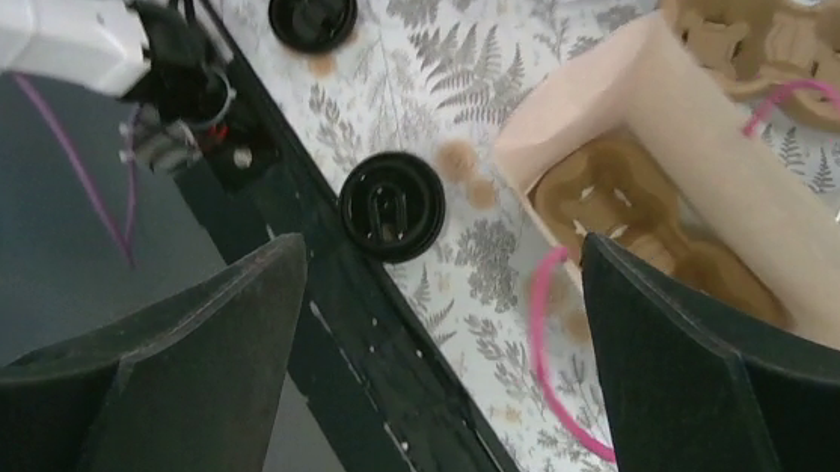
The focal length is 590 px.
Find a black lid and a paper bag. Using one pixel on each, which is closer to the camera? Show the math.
Black lid: at (391, 196), depth ≈ 46.3 cm
Paper bag: at (638, 83), depth ≈ 35.2 cm
Depths: 35.2 < 46.3
Closer to the camera: paper bag
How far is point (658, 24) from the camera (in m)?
0.292
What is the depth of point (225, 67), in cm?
63.7
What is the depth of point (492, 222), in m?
0.554
